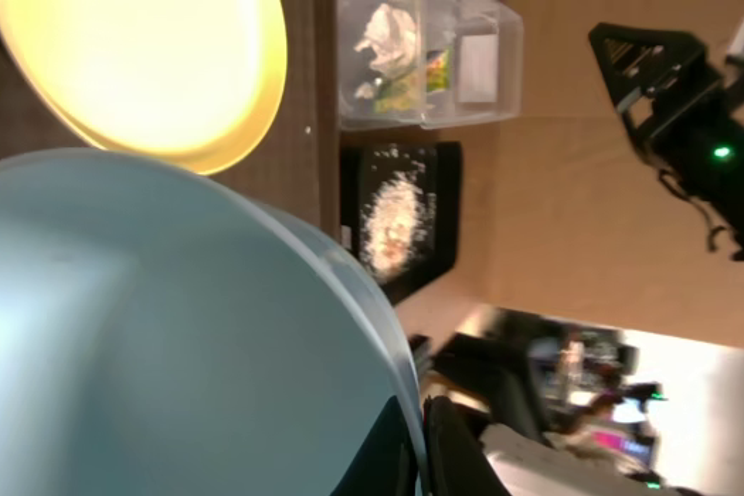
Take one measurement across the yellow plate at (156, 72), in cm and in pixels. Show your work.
True size ≈ 15.8 cm
Edge pixels: (33, 87), (282, 87)
Size in pixels = 282 - 33 = 249 px
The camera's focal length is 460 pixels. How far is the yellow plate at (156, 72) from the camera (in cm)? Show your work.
Distance from the camera = focal length · true size / size in pixels = 460 · 15.8 / 249 = 29.2 cm
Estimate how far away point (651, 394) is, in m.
2.389
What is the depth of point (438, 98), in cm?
55.0
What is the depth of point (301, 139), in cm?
41.0
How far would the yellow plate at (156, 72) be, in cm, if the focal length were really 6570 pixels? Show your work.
Distance from the camera = focal length · true size / size in pixels = 6570 · 15.8 / 249 = 416.9 cm
